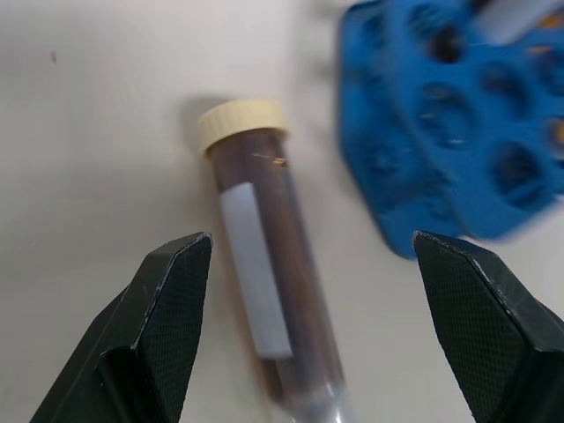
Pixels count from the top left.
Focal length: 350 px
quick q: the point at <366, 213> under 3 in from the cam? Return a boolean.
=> False
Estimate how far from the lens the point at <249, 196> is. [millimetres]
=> 132 mm
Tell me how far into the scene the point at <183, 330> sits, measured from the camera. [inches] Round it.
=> 3 in
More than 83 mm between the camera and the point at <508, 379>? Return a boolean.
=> False
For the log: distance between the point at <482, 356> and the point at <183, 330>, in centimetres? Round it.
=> 6 cm
